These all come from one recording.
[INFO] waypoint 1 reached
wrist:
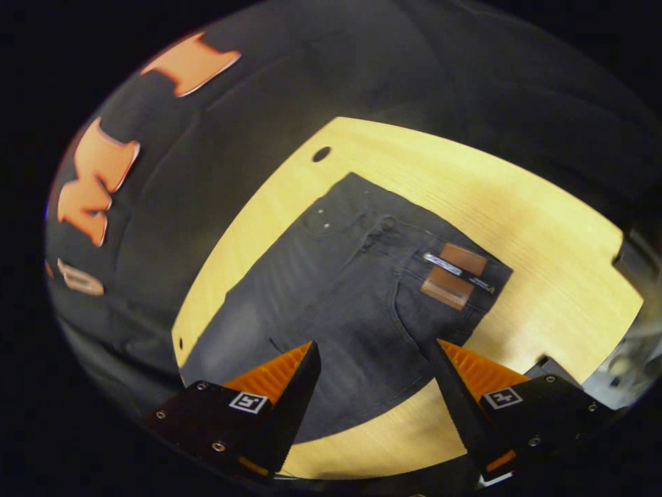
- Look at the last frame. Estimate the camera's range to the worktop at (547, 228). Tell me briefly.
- 156 mm.
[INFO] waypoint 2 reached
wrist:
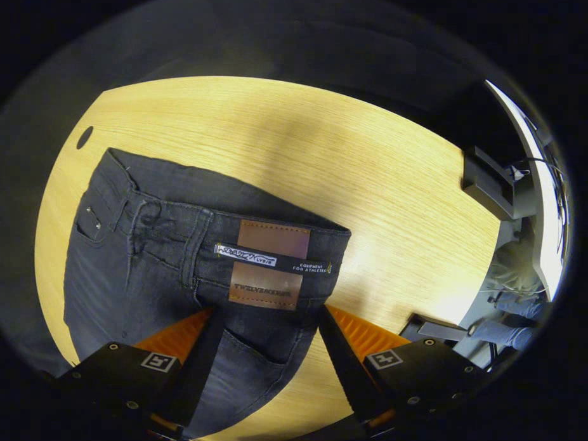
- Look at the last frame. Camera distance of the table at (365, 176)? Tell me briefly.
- I'd say 167 mm.
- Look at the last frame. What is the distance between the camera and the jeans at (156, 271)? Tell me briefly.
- The depth is 148 mm.
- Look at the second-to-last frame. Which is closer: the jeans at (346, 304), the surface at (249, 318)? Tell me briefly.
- The jeans at (346, 304).
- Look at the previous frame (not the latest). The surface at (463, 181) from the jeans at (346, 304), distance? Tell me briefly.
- Around 240 mm.
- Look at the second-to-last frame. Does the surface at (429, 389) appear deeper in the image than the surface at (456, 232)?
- no
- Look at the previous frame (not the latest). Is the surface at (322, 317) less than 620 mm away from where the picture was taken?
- yes
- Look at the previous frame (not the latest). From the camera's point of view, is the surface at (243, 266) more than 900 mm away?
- no
